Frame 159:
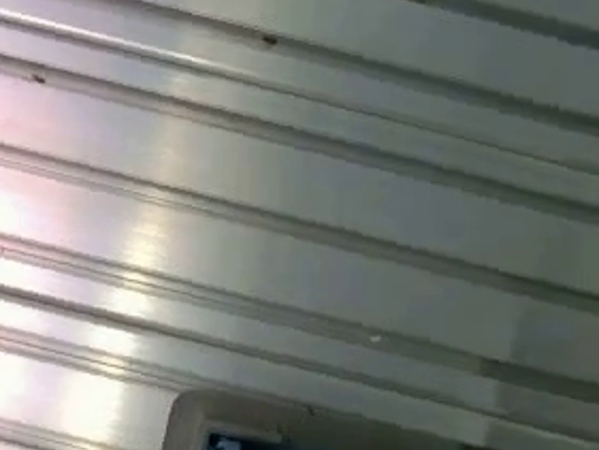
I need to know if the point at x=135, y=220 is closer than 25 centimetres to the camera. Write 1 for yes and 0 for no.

0

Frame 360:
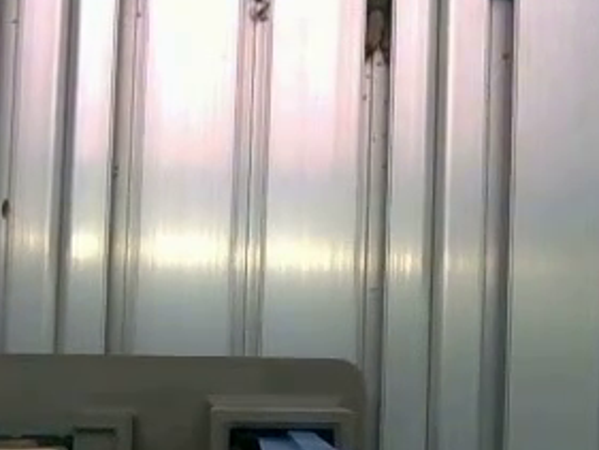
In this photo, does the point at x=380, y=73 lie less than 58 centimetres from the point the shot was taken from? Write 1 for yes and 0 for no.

1

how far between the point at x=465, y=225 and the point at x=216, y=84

9.2 centimetres

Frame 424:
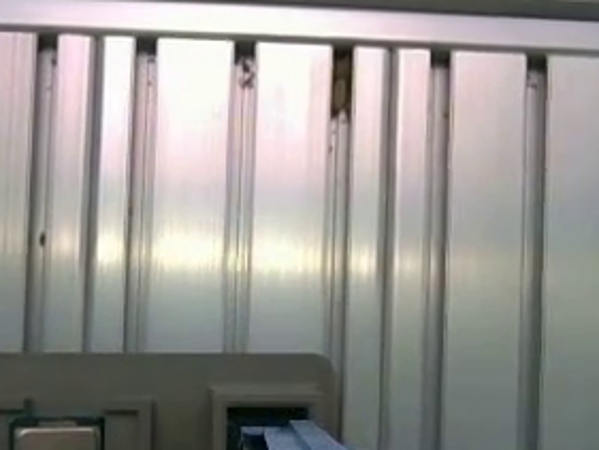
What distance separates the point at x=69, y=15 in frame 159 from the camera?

39.7 centimetres

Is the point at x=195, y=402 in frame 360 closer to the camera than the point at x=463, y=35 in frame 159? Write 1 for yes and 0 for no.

1

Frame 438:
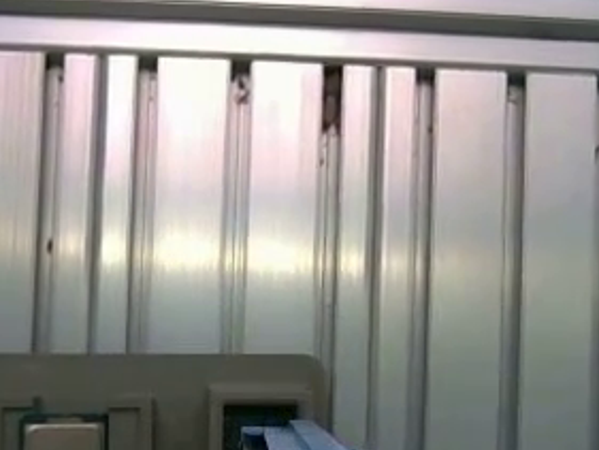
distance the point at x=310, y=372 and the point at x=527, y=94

15.4 centimetres

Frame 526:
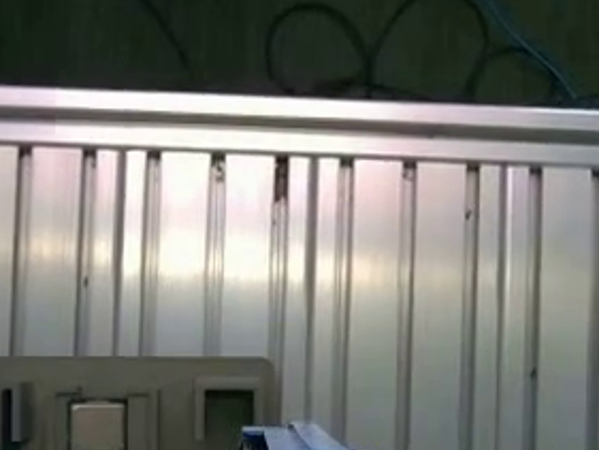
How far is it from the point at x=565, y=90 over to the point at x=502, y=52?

12.2 centimetres

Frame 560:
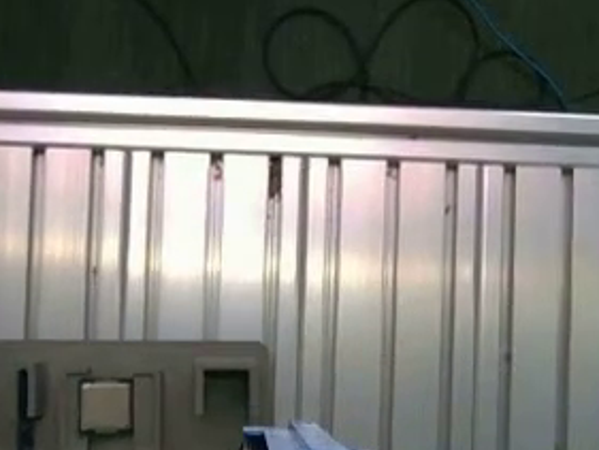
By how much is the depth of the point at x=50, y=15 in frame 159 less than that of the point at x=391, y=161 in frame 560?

19.6 centimetres

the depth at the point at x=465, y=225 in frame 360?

27.9 centimetres

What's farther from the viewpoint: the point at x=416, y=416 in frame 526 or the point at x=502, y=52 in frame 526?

the point at x=502, y=52 in frame 526

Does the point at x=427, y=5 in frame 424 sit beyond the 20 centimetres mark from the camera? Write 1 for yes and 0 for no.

1

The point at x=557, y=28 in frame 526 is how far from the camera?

146.3 centimetres

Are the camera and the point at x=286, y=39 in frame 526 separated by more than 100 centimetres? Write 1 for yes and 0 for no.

1

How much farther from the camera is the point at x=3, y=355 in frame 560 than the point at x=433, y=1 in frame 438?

15.3 centimetres

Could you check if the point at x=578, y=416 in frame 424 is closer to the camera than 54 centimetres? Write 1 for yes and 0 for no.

1

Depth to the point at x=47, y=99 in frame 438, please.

37.2 centimetres

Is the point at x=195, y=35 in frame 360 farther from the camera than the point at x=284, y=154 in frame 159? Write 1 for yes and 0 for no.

0

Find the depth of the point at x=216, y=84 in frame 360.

28.1 centimetres

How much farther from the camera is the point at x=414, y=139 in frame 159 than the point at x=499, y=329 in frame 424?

5.4 centimetres

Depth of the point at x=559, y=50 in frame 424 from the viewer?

36.6 centimetres

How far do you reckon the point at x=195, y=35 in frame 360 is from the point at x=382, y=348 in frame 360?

11.8 centimetres

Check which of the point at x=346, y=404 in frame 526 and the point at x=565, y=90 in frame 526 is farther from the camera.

the point at x=565, y=90 in frame 526

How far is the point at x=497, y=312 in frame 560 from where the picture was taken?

58.0 centimetres

